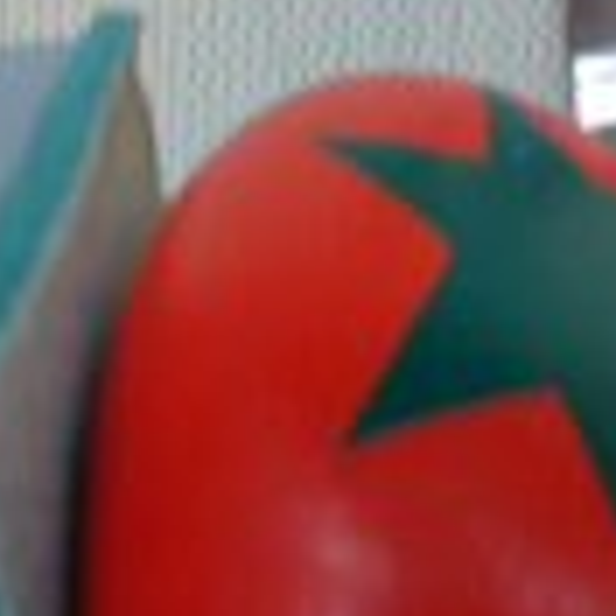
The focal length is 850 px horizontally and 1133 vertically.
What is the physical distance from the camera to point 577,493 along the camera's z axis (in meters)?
0.05

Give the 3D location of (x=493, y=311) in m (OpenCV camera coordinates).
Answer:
(0.012, 0.000, 0.057)

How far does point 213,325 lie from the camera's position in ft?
0.20

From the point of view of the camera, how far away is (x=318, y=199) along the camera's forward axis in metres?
0.06

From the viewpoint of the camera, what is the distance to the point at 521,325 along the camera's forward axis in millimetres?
56

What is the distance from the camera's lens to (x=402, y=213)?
61 millimetres

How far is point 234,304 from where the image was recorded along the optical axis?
0.197ft

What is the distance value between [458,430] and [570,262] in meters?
0.01

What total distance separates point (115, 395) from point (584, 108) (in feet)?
0.29

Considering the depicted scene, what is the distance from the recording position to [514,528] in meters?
0.05

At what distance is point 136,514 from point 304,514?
13 mm

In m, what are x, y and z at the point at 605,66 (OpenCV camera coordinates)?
(0.045, -0.027, 0.127)

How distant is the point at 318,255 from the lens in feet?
0.20

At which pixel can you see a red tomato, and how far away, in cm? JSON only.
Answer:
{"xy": [367, 465], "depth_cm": 5.3}
